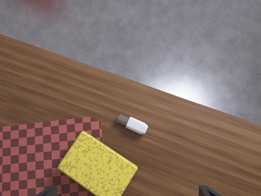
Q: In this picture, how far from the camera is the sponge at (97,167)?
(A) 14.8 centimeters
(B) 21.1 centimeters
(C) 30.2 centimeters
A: (C)
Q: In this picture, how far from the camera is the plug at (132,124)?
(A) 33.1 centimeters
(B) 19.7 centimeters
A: (A)
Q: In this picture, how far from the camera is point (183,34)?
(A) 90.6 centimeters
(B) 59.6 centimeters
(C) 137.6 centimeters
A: (C)
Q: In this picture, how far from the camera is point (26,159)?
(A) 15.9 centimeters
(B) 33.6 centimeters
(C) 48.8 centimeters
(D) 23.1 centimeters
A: (B)
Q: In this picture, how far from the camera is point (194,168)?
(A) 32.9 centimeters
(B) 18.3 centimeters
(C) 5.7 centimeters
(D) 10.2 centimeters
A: (A)
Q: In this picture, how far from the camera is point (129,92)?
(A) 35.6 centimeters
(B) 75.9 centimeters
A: (A)
